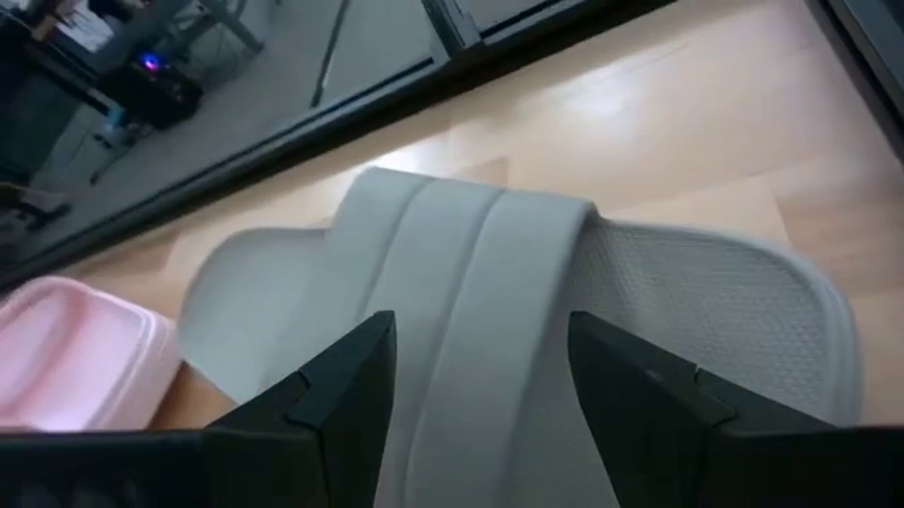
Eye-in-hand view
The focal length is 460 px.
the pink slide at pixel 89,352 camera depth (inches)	12
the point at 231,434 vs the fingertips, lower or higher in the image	lower
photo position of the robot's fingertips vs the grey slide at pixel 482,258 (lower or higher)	lower
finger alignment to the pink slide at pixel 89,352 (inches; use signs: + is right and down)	-10, 4
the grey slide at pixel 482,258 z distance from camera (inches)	4
